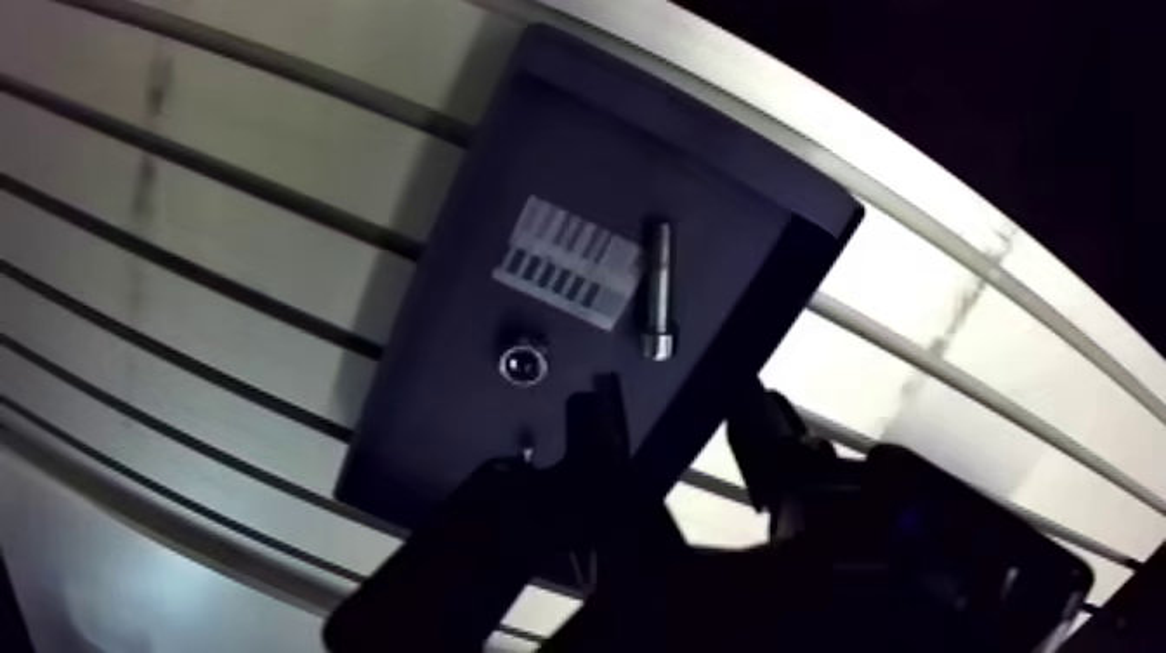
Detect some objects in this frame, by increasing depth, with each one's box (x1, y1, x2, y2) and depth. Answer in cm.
silver metal bolt: [642, 221, 675, 361], 23.9 cm
silver metal nut: [498, 342, 548, 387], 25.7 cm
black plastic tray: [337, 26, 862, 528], 26.7 cm

